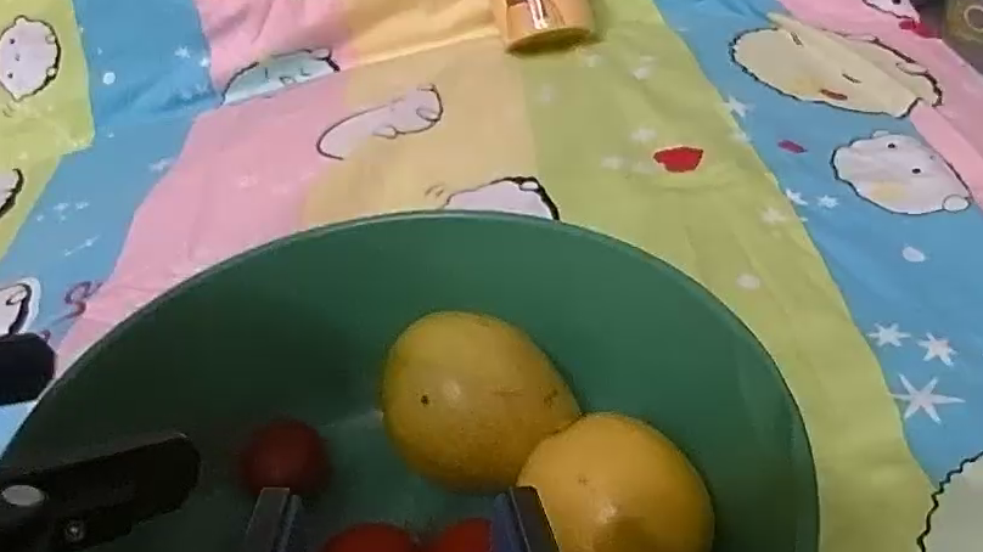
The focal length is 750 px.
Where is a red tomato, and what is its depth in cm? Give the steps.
Pixel: (287, 451)
Endpoints: (240, 456), (329, 460)
Apparent size = √((329 − 240)² + (460 − 456)²) = 89 px
Real size ≈ 3.1 cm
Distance from the camera = focal length × real size ÷ apparent size = 750 × 3.1 ÷ 89 = 26.1 cm
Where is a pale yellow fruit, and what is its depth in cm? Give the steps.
Pixel: (470, 392)
Endpoints: (405, 461), (526, 336)
Apparent size = √((526 − 405)² + (461 − 336)²) = 174 px
Real size ≈ 5.3 cm
Distance from the camera = focal length × real size ÷ apparent size = 750 × 5.3 ÷ 174 = 22.8 cm
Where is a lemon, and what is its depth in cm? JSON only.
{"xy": [625, 501], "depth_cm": 17.7}
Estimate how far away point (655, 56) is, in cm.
46.7
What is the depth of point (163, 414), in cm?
23.9
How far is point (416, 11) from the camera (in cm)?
55.6
